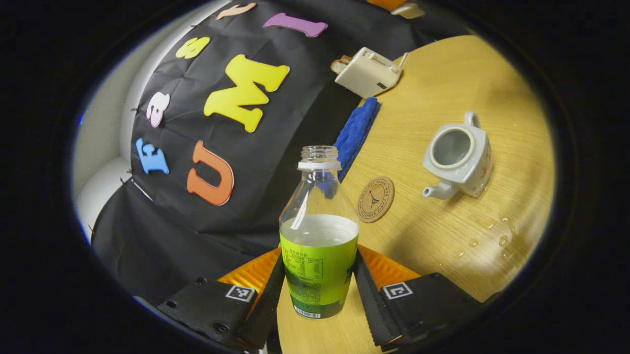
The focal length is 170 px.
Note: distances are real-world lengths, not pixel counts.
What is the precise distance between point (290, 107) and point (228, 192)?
479 mm

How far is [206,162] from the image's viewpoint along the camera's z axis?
23.20 inches

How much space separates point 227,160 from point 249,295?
0.640 m

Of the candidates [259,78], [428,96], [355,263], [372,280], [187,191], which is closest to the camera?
[372,280]

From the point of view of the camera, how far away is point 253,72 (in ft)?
1.524

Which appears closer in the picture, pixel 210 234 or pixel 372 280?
pixel 372 280

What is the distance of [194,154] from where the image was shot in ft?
1.901

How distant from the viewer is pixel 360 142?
418mm

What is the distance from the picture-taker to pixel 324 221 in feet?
0.314

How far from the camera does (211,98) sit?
1.579 ft

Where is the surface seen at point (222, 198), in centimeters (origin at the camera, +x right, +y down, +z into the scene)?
(-42.1, 10.6, 63.6)

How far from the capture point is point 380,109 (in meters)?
0.398

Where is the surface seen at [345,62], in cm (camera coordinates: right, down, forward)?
(9.6, -42.3, 38.5)

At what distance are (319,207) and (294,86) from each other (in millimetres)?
576

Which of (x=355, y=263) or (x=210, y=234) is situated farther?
(x=210, y=234)

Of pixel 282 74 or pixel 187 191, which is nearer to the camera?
pixel 282 74

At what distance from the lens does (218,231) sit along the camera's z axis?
671 millimetres

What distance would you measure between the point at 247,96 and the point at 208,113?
0.189m

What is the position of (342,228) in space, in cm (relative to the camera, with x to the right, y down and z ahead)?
(1.8, 3.7, 9.5)

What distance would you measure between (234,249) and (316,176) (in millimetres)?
833

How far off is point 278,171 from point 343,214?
53.3cm

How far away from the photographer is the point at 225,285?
0.060 meters

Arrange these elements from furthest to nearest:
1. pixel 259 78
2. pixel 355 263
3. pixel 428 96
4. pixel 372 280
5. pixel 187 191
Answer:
pixel 187 191
pixel 259 78
pixel 428 96
pixel 355 263
pixel 372 280
